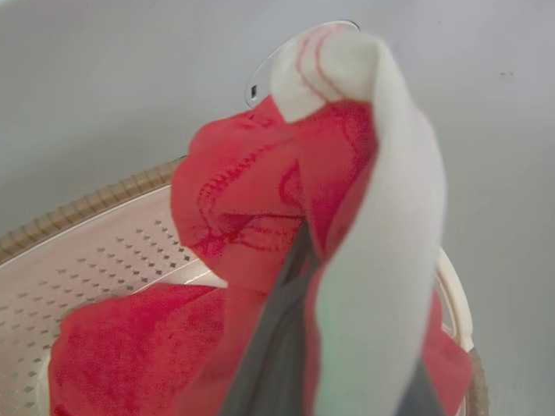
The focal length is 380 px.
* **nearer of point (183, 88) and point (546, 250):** Point (183, 88).
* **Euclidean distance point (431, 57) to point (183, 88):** 13.4 in.
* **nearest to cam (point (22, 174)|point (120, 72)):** Point (120, 72).
